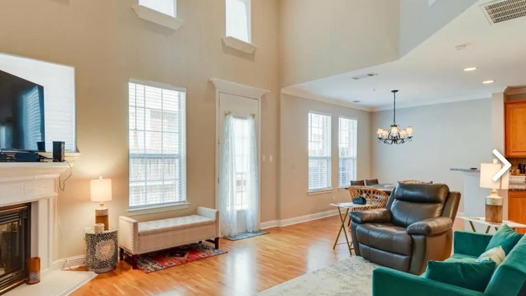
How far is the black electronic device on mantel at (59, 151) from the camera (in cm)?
333.4
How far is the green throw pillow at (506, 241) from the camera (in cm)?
235.5
